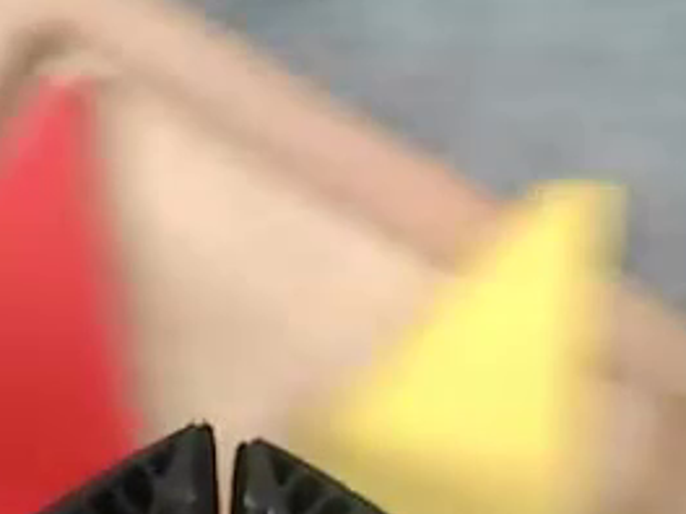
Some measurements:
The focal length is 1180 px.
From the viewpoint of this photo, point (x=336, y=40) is 6.4 in away.
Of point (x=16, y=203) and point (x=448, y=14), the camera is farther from point (x=448, y=14).
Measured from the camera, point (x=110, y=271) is 5.8 in away.
